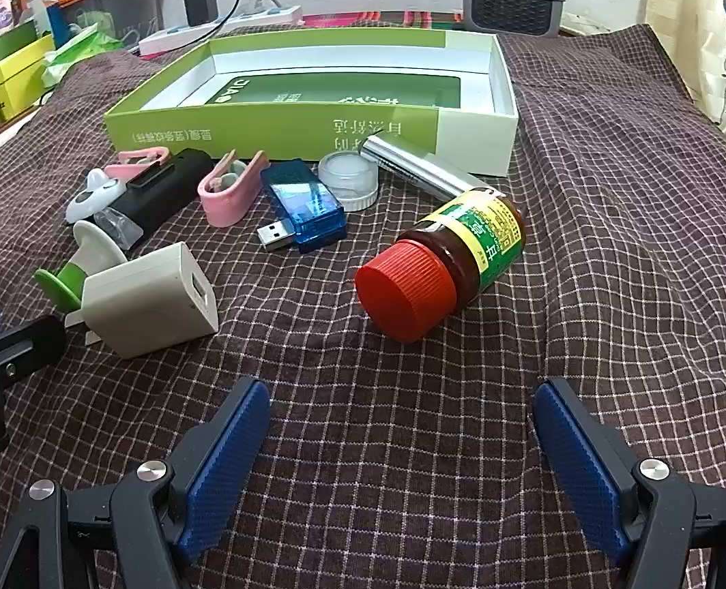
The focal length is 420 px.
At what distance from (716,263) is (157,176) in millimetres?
266

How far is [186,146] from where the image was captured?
215 mm

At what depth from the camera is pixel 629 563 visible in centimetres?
4.8

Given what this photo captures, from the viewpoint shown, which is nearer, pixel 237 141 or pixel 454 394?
pixel 454 394

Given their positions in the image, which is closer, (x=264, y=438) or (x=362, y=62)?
(x=264, y=438)

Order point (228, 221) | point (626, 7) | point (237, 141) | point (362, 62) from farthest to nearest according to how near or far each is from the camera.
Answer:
point (626, 7) > point (362, 62) > point (237, 141) > point (228, 221)

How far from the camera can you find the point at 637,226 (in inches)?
6.04

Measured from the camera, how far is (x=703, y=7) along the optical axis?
1.043 feet

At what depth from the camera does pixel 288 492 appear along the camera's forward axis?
10.3 cm

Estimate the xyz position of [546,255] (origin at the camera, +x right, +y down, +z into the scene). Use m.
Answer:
(0.072, -0.015, 0.155)

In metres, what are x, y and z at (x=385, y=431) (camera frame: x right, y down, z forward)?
(0.006, 0.038, 0.112)

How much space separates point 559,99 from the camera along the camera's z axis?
0.873 feet

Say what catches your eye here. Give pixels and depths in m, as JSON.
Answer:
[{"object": "blue USB stick", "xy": [303, 207], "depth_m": 0.165}, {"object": "white jar lid", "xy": [351, 176], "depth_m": 0.176}, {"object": "silver tube", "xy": [429, 170], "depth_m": 0.173}, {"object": "white charger plug", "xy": [149, 299], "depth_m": 0.116}, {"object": "green open box", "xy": [265, 125], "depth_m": 0.198}]

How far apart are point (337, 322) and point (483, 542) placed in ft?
0.270

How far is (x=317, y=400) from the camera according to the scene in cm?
12.1

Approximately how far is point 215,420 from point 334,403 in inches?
1.55

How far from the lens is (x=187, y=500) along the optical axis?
67 millimetres

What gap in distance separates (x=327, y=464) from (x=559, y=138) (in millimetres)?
190
